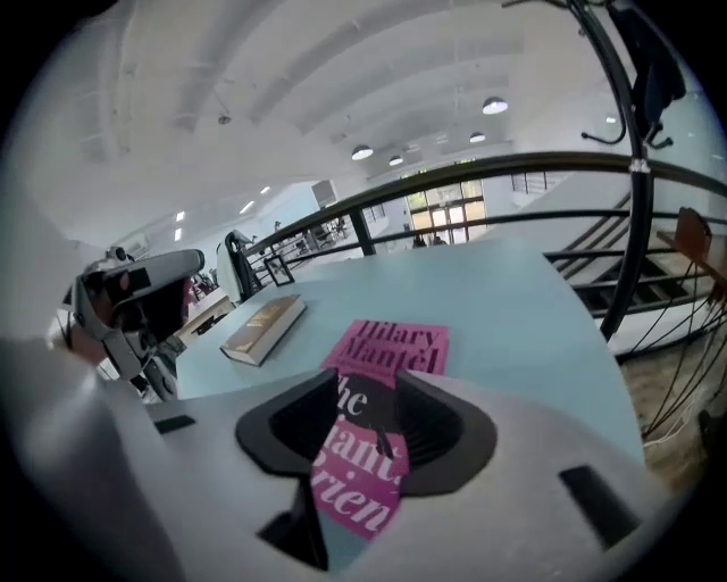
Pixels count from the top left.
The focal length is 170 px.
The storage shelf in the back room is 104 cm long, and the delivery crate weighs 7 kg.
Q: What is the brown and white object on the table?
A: It is a thick hardcover book lying flat.
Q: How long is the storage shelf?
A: The storage shelf is 104 cm long.
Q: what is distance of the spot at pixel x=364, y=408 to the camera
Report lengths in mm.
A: Approx. 160 mm
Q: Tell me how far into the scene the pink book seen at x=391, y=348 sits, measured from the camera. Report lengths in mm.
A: Approx. 223 mm
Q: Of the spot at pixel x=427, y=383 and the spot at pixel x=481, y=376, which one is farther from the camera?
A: The spot at pixel x=481, y=376
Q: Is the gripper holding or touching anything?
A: The gripper's jaws are open and don't appear to be holding anything.
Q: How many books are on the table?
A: Two books
